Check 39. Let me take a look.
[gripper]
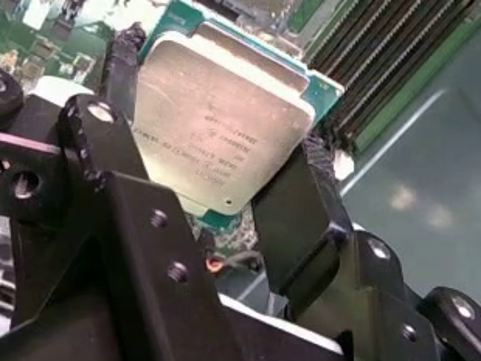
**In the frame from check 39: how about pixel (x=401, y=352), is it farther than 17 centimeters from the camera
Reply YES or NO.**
NO.

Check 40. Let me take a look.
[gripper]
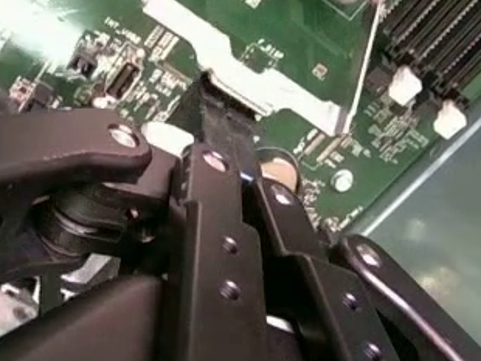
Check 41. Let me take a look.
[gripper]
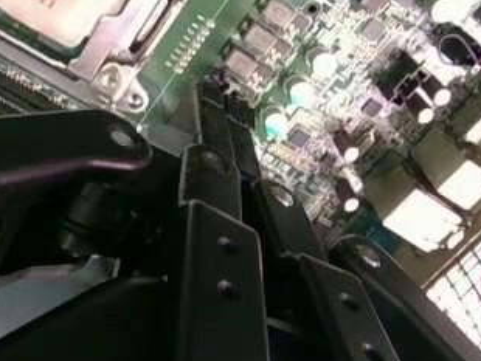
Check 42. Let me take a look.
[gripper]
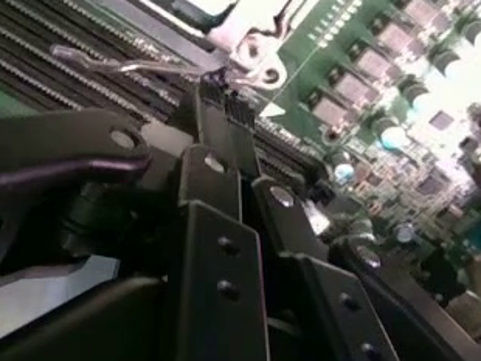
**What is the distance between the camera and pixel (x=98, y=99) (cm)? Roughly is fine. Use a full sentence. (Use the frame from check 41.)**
Relative to the camera, pixel (x=98, y=99) sits at a depth of 21 centimeters.

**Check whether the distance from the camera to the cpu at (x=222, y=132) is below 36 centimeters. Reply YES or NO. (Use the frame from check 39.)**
YES.

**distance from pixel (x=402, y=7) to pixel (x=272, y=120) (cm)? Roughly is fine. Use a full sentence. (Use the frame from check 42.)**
Measured in 3D, the distance from pixel (x=402, y=7) to pixel (x=272, y=120) is 5 centimeters.

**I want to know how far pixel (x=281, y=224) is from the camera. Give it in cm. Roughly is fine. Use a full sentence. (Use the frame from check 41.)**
The z-distance from the camera to pixel (x=281, y=224) is 12 centimeters.

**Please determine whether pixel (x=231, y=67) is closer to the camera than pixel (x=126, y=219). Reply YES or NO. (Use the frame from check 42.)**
NO.

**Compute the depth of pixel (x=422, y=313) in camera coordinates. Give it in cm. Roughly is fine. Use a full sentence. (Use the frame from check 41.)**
The camera depth at pixel (x=422, y=313) is 11 centimeters.

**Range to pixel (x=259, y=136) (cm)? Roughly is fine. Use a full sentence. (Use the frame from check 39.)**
Pixel (x=259, y=136) appears at a camera distance of 15 centimeters.

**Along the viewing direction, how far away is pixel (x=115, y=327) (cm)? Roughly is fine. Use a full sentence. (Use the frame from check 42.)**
The camera is separated from pixel (x=115, y=327) by 8 centimeters.

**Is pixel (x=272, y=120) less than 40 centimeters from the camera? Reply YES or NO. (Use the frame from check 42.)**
YES.

